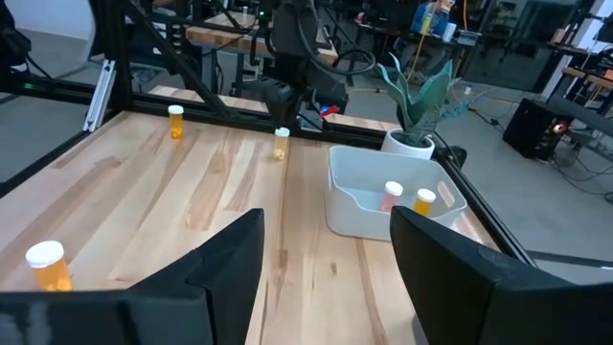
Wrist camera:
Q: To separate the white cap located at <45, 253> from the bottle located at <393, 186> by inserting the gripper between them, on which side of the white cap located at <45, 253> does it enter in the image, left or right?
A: Right
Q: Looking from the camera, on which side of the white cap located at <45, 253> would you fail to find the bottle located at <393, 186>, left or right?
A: Left
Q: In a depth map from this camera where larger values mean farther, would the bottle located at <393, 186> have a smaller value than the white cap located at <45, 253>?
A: No
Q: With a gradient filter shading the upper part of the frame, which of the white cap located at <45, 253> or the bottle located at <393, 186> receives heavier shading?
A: The bottle
